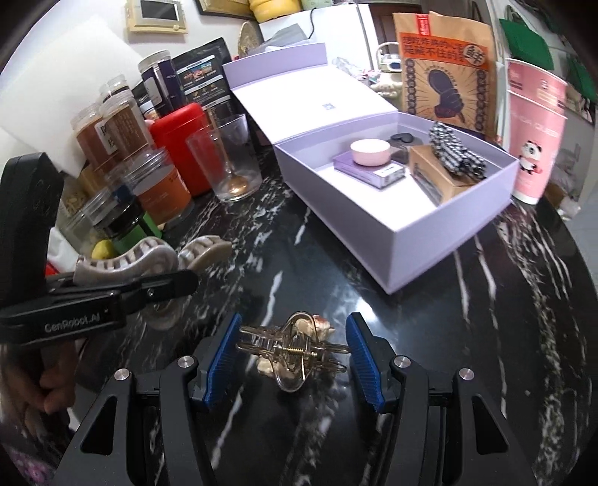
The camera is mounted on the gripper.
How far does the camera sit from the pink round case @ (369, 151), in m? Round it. Approx. 0.24 meters
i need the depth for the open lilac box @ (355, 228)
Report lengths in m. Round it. Approx. 0.16 meters
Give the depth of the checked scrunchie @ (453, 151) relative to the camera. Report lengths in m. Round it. Approx. 0.16 meters
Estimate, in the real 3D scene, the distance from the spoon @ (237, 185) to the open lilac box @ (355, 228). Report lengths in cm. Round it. Approx. 19 centimeters
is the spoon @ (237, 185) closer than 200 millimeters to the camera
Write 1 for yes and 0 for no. 0
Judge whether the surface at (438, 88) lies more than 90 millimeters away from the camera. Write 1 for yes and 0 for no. 1
